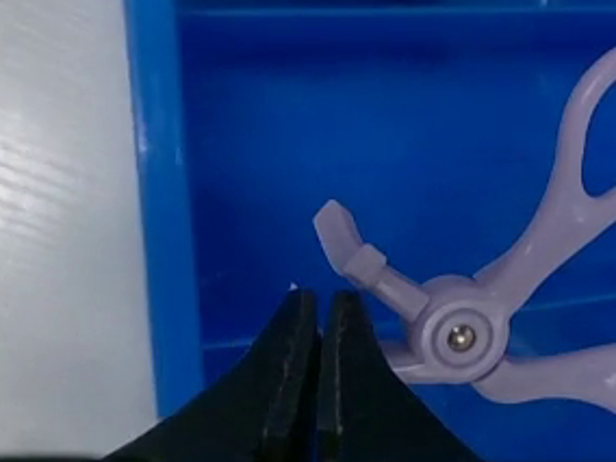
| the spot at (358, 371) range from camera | 10 cm |
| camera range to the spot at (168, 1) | 19 cm |
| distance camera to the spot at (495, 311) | 17 cm |
